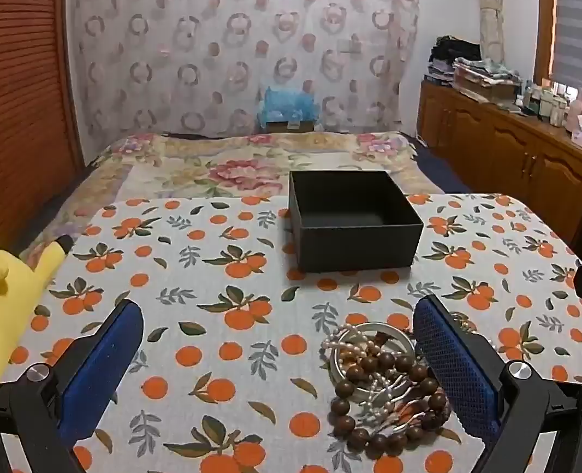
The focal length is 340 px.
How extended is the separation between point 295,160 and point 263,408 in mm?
1197

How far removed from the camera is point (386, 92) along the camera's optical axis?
2091 millimetres

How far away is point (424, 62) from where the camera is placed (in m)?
2.041

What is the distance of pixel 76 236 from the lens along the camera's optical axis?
0.724m

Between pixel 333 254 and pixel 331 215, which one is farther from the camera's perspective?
pixel 331 215

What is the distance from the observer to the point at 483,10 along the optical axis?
1.559 m

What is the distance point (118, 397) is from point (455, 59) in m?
2.193

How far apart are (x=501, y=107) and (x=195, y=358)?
1879 millimetres

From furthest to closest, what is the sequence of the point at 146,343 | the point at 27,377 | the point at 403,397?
the point at 146,343 → the point at 403,397 → the point at 27,377

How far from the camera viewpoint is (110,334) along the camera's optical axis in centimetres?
8.6

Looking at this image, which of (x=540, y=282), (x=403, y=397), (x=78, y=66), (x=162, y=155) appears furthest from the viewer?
(x=78, y=66)

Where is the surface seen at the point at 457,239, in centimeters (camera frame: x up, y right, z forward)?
(-0.8, 21.8, 40.1)

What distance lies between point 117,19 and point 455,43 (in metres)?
2.218

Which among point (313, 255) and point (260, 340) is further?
point (313, 255)

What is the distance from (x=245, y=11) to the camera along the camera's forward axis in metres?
1.730

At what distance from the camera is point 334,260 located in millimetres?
339

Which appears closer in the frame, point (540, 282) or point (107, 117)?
point (540, 282)

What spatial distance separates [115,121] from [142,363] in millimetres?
2199

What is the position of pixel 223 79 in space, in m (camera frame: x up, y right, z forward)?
(0.999, -0.433, 1.952)

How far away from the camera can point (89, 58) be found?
1.680 m

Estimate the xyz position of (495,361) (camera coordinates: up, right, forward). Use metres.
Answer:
(-0.034, 0.054, 0.073)

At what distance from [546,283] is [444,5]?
7.740ft

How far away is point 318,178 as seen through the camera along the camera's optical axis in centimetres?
41.9
